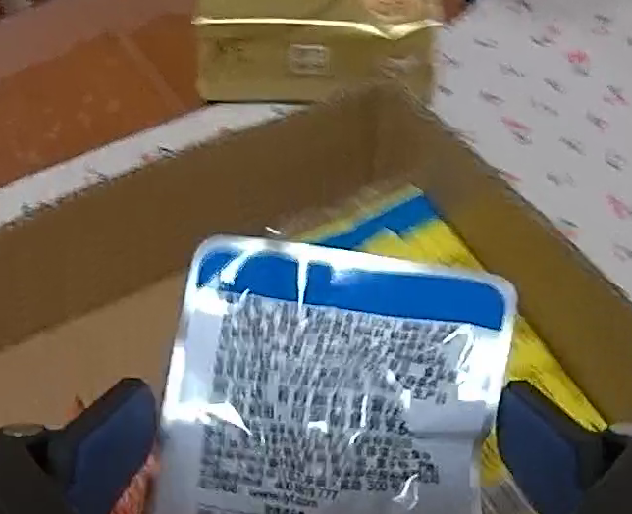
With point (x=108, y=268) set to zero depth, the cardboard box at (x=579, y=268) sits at -5 cm.
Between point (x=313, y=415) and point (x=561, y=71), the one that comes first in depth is point (x=313, y=415).
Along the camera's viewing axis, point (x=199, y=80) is 39 cm out.
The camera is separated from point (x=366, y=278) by 15 cm.
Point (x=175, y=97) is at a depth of 41 cm.
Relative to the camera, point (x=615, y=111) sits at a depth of 40 cm.
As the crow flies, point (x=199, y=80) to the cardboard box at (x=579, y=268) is 24 cm.
